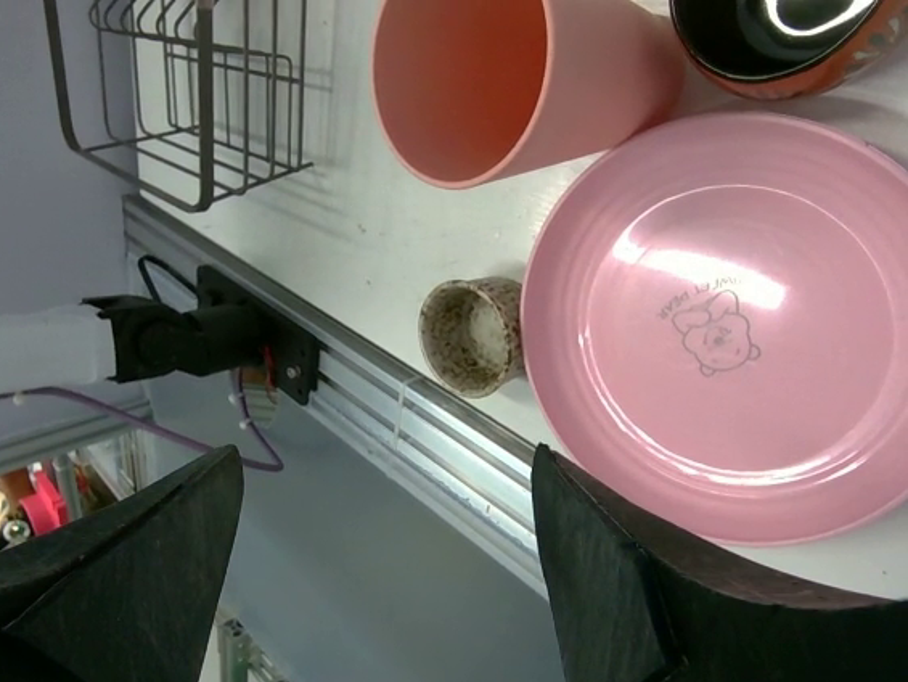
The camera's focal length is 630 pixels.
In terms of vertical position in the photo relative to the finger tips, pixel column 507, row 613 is further down.
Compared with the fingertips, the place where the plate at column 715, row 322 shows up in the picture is higher.
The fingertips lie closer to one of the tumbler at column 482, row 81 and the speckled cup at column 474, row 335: the tumbler.
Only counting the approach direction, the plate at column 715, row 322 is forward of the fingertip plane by 5.4 in.
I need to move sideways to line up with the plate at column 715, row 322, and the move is 6.1 in right.
